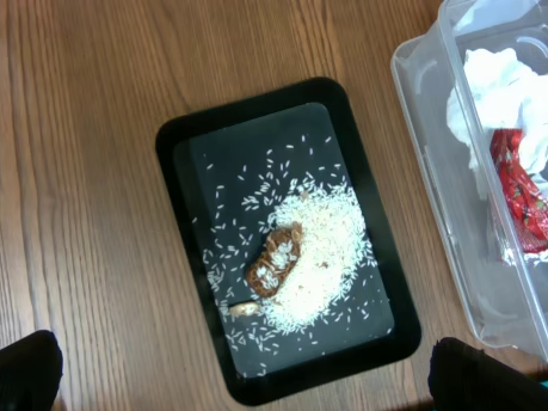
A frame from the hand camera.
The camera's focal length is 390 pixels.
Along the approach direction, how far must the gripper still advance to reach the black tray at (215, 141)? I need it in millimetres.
about 319 mm
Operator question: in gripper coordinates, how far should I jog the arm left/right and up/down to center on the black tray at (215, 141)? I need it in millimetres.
left by 33 mm and down by 34 mm
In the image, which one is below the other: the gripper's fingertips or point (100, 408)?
point (100, 408)
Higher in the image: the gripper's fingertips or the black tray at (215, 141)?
the black tray at (215, 141)
